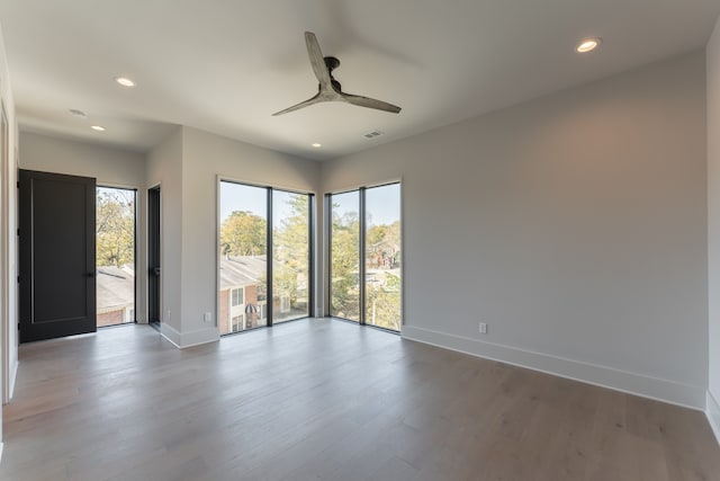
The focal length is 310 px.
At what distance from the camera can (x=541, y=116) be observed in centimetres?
328

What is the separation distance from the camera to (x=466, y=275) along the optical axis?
12.6ft

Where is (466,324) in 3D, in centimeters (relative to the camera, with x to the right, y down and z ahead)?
(132, 105, 384)

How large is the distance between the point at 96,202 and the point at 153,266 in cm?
126

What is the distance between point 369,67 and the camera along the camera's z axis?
8.92ft

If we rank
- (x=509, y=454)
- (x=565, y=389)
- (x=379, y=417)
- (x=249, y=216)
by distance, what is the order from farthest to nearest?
(x=249, y=216) → (x=565, y=389) → (x=379, y=417) → (x=509, y=454)

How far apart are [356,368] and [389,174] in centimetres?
282

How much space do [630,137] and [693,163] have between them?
1.61 ft

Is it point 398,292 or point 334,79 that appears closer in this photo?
point 334,79

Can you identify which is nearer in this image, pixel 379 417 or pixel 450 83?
pixel 379 417

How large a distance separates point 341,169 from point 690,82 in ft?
13.9

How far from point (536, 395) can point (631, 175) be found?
2.17 metres

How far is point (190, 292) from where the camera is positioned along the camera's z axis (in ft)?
13.5

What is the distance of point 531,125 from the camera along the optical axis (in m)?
3.35

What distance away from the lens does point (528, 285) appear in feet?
11.1

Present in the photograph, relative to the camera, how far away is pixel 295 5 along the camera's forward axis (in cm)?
202

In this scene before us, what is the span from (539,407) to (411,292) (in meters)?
2.10

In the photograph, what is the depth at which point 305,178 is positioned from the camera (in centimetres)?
562

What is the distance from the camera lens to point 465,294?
386 centimetres

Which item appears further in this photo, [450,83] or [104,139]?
[104,139]

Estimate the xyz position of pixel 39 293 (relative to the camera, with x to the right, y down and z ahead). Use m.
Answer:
(-4.36, 0.72, 4.20)

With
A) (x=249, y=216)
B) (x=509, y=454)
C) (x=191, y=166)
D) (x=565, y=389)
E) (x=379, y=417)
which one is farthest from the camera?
(x=249, y=216)

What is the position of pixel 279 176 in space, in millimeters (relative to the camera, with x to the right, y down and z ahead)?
(-1362, -1086, 5230)
